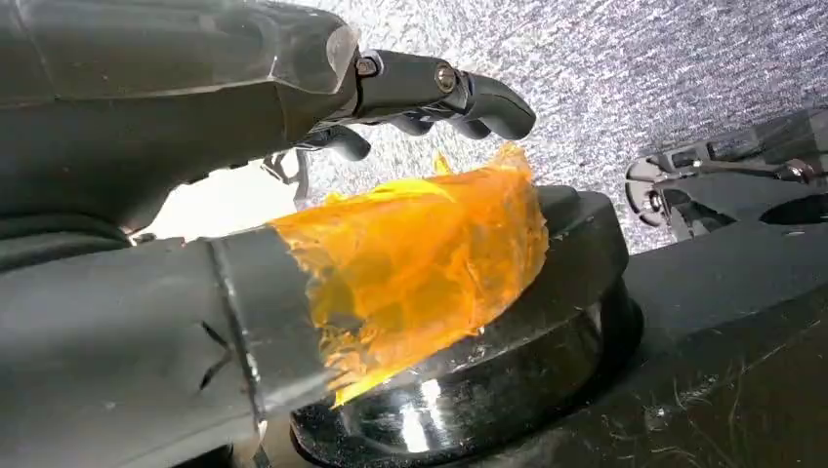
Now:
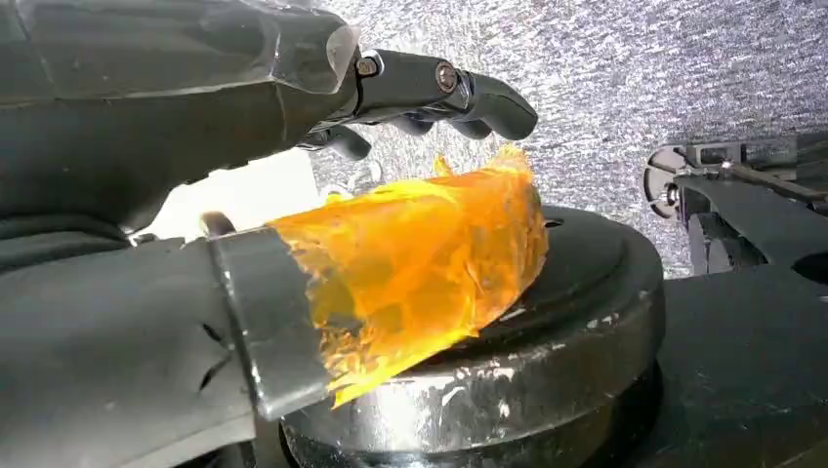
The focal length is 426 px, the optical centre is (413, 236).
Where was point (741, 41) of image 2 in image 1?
[680, 54]
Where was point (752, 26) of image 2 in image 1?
[686, 40]
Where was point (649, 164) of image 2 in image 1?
[628, 178]
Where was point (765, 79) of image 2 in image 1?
[711, 83]
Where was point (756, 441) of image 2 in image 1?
[731, 340]
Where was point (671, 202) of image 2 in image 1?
[655, 208]
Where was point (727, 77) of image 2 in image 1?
[677, 87]
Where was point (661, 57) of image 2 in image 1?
[614, 81]
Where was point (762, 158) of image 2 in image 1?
[729, 152]
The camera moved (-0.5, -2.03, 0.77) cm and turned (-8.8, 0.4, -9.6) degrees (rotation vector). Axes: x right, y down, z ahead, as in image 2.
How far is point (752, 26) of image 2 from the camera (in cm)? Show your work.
Same point in image 1: (686, 40)
Lens distortion: small
Corrected for the turn = (686, 40) rotated by (8.8, -0.4, 9.6) degrees = (740, 10)
Shift in y = 10 − 26 = -16 px
Pixels from centre = 10 − 236 = -226 px
Depth = (focal length × move down − pixels from centre × move ahead) ÷ shift = (426 × (-2.03) − (-226) × 0.77) ÷ (-16) = (-864.78 − (-174.02)) ÷ (-16) = -690.76 ÷ (-16) = 43.2 cm
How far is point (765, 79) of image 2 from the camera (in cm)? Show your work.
Same point in image 1: (711, 83)
Lens distortion: small
Corrected for the turn = (711, 83) rotated by (8.8, -0.4, 9.6) degrees = (753, 62)
Shift in y = 62 − 79 = -17 px
Pixels from centre = 62 − 236 = -174 px
Depth = (focal length × move down − pixels from centre × move ahead) ÷ shift = (426 × (-2.03) − (-174) × 0.77) ÷ (-17) = (-864.78 − (-133.98)) ÷ (-17) = -730.8 ÷ (-17) = 43.0 cm
